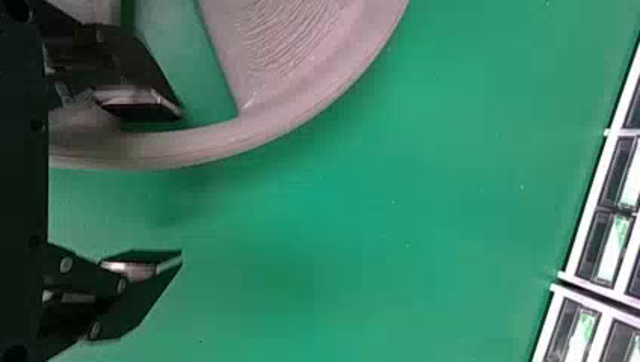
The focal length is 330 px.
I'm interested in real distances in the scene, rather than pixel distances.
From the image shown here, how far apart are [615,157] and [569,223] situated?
0.080 metres

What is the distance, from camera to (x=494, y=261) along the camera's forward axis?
316mm

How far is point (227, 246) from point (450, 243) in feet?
0.637

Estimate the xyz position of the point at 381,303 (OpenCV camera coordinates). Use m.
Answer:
(0.050, 0.101, 0.274)

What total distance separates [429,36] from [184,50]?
0.182 m

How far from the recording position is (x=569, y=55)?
315 millimetres

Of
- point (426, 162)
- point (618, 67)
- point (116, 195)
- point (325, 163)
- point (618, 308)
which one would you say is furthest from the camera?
point (618, 67)

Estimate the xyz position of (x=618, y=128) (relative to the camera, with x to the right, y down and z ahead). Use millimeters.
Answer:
(310, -58, 338)

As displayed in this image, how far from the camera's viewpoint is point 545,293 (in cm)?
35.0

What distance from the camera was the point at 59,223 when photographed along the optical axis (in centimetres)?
18.3

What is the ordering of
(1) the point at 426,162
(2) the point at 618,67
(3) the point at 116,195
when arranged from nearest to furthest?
(3) the point at 116,195, (1) the point at 426,162, (2) the point at 618,67

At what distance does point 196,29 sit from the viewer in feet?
0.623

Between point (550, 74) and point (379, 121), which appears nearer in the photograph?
point (379, 121)

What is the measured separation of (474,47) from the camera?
0.274 meters

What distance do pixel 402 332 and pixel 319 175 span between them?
6.38 inches

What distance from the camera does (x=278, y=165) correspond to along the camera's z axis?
0.736ft

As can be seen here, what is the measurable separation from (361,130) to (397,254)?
108mm

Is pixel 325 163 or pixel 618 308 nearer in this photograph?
pixel 325 163

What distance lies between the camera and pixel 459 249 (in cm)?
29.8

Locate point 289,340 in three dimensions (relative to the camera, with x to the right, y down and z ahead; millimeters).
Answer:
(-25, 119, 247)

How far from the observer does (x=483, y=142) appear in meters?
0.291

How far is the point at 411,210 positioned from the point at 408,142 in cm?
5.7
